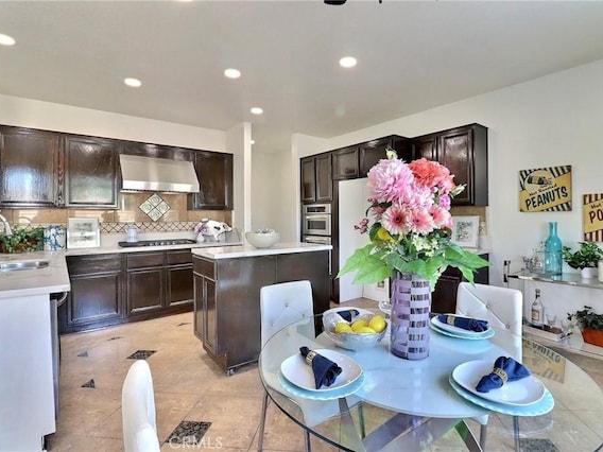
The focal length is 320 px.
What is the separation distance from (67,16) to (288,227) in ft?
13.0

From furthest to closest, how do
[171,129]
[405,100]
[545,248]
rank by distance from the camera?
[171,129], [405,100], [545,248]

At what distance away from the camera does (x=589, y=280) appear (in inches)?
101

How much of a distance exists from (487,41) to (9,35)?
12.4 feet

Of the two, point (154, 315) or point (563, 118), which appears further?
point (154, 315)

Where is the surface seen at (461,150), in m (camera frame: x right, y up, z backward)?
(1.80, 0.85, -3.50)

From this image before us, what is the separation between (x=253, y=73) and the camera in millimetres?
3159

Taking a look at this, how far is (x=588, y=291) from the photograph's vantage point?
2819 mm

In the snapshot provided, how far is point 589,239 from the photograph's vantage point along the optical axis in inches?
111

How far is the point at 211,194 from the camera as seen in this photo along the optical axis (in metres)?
4.91

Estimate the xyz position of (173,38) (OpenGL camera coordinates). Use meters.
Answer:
(-1.00, 1.48, -2.56)

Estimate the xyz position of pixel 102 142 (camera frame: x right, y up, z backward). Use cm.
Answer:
(-246, 103, -407)

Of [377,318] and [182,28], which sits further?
[182,28]

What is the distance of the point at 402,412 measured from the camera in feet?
3.09

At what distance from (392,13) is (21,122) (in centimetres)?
423

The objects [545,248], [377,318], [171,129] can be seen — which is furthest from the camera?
[171,129]

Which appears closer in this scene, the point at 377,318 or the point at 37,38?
the point at 377,318

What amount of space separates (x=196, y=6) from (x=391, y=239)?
6.93ft

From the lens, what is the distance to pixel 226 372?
260cm

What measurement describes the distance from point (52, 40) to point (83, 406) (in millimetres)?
2763

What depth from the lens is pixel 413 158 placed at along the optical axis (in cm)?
405

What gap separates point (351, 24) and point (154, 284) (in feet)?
11.7

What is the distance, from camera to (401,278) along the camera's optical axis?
1.17 m
